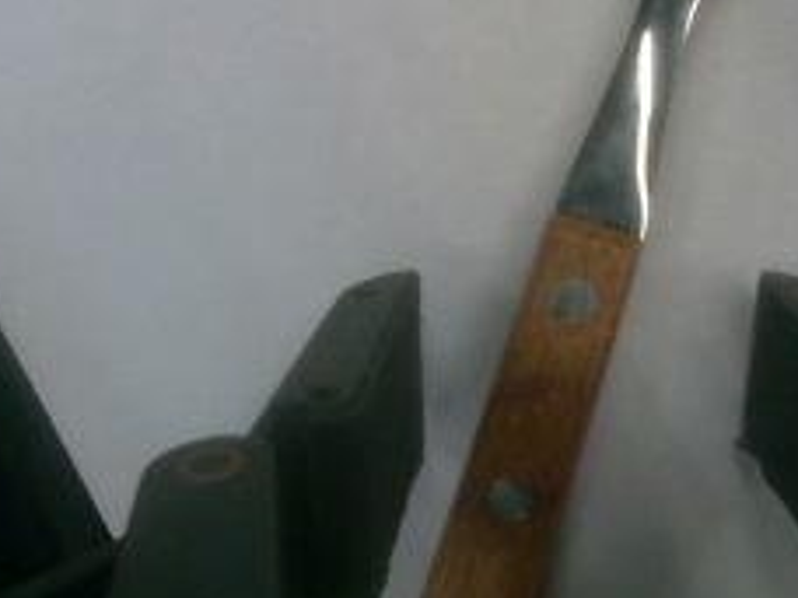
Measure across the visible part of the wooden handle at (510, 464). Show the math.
Actual size: about 1.4 cm
Edges: (473, 452), (569, 484)
Size in the image = sqrt((569 - 473)^2 + (484 - 452)^2) = 101 px
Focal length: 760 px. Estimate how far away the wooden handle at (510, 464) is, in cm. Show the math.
Depth = focal length * actual size / size in the image = 760 * 1.4 / 101 = 10.5 cm
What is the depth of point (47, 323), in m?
0.12
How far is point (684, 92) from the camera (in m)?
0.12
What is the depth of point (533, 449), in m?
0.10
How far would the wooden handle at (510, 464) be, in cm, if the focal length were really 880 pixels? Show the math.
Depth = focal length * actual size / size in the image = 880 * 1.4 / 101 = 12.2 cm
